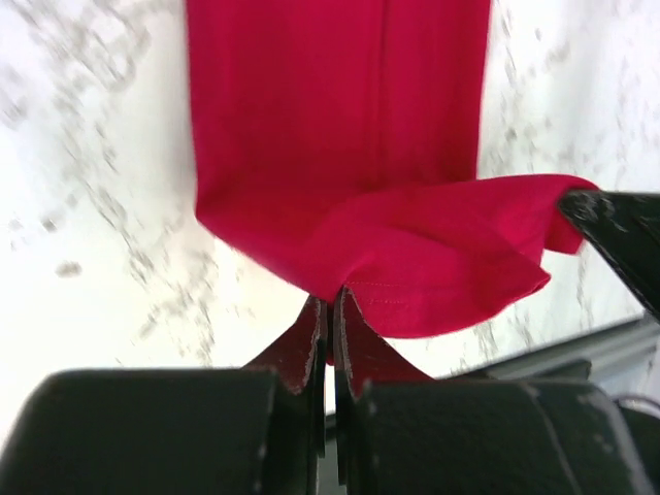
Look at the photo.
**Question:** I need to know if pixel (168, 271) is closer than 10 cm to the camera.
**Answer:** no

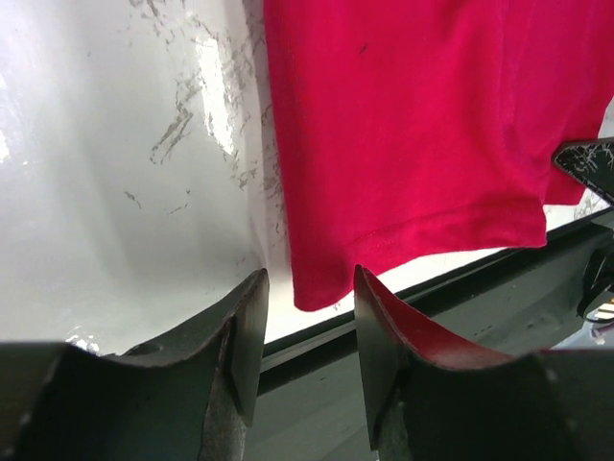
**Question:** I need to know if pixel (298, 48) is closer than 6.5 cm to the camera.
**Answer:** no

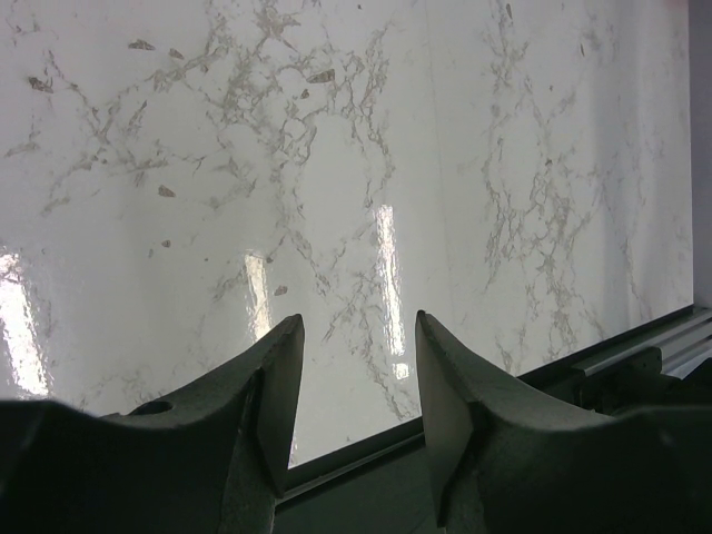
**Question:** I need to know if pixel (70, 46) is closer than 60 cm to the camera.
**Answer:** yes

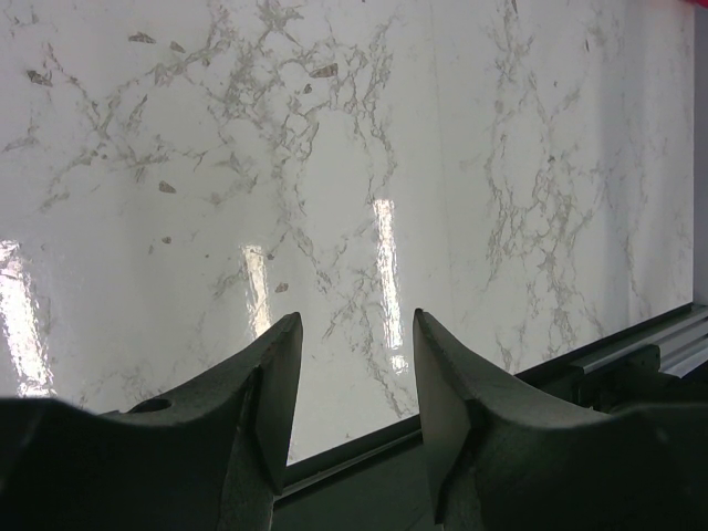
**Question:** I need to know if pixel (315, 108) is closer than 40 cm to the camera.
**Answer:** yes

